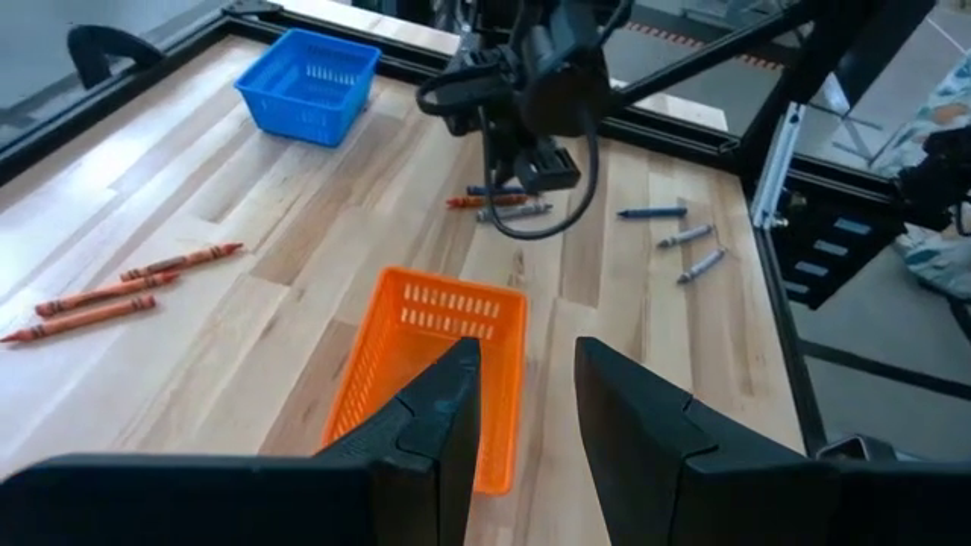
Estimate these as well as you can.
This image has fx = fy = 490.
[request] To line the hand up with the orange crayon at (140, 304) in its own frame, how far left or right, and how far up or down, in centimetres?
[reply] left: 27.8 centimeters; down: 9.1 centimeters
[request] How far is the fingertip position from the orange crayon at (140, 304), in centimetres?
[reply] approx 38.2 centimeters
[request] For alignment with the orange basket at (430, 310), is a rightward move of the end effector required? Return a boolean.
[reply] false
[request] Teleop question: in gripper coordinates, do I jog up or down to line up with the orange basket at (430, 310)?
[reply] down
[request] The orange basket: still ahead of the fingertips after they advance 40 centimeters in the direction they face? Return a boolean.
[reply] false
